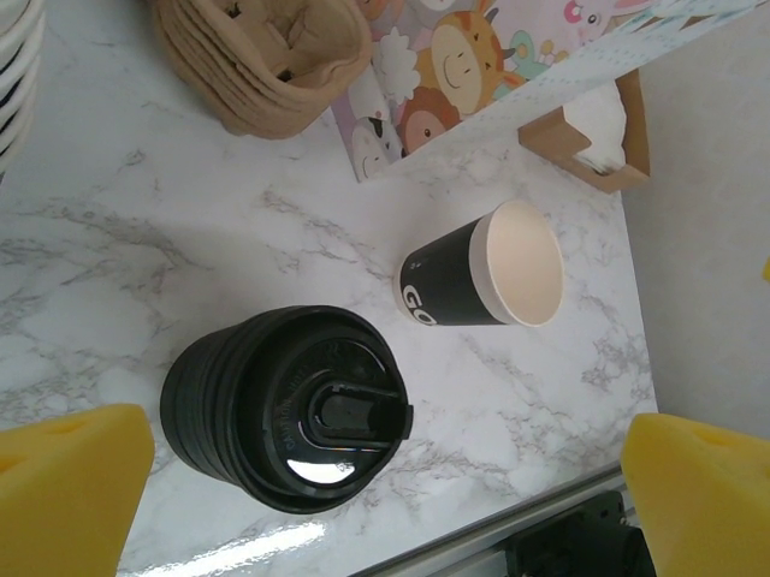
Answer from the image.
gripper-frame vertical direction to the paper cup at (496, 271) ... down
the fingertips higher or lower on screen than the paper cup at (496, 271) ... lower
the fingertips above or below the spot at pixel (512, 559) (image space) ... above
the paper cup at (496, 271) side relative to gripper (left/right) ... right
